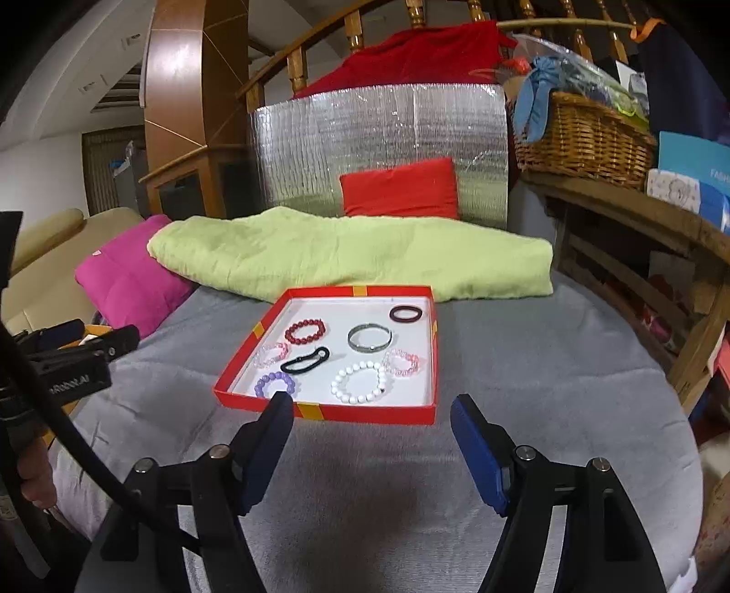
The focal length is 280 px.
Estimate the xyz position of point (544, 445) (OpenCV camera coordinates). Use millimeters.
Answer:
(175, 124, 221)

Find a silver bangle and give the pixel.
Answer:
[370,338]

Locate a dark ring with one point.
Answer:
(406,313)

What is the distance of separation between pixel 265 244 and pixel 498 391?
0.529 m

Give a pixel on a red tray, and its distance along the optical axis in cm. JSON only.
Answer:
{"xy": [249, 361], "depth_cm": 37.9}

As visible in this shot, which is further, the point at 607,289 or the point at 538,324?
the point at 607,289

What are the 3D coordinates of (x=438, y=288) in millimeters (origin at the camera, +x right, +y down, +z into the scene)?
(118, -58, 472)

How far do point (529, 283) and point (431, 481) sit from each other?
0.395m

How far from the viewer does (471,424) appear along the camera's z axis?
0.091 metres

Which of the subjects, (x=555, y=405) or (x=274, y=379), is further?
(x=274, y=379)

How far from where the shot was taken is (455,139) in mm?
794

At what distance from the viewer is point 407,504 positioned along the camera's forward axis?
19.7 centimetres

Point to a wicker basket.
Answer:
[584, 137]

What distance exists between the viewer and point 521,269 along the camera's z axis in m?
0.440

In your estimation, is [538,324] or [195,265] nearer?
[538,324]

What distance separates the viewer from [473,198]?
0.891 m

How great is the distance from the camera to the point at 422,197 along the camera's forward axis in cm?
85.4

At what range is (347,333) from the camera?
1.360ft

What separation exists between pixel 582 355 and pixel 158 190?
1.455 metres

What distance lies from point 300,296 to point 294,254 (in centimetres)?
8.5

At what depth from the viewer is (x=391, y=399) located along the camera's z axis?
29.9 cm
